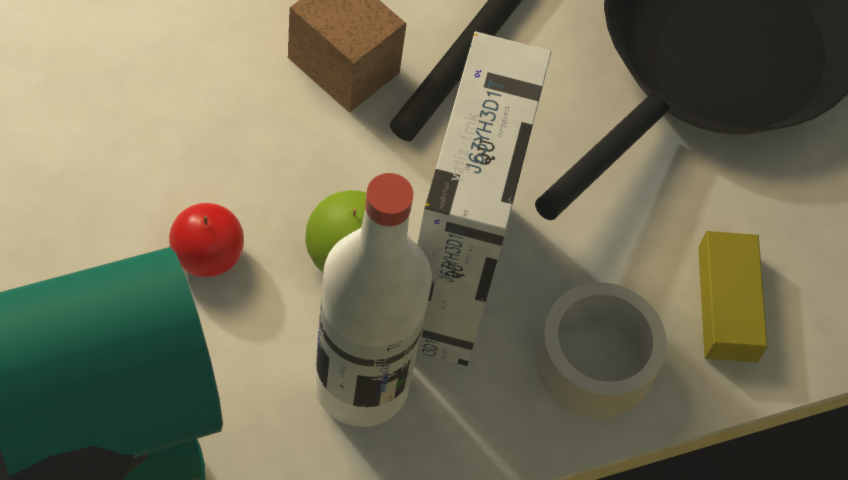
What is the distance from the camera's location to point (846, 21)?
149.5 cm

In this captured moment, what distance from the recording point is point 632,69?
56.23 inches

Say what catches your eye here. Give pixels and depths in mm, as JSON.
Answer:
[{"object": "box", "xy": [476, 188], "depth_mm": 1141}]

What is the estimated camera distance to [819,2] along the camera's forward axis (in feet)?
4.988

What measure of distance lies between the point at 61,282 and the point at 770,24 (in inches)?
33.00

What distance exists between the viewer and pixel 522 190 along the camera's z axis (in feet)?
4.633

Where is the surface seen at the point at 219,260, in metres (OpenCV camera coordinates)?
(-0.162, 0.016, 1.308)

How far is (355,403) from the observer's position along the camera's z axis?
1255mm

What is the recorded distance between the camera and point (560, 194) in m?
1.328

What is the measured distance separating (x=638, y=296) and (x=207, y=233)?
0.347 m

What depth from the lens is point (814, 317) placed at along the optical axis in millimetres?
1379

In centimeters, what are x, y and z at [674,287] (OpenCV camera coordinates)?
(21.0, 4.0, 138.0)

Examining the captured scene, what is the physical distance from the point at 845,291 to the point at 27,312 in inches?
30.30

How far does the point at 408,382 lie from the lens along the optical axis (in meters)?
1.269

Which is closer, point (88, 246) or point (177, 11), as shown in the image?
point (88, 246)

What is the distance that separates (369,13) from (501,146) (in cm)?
28.4

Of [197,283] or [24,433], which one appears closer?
[24,433]
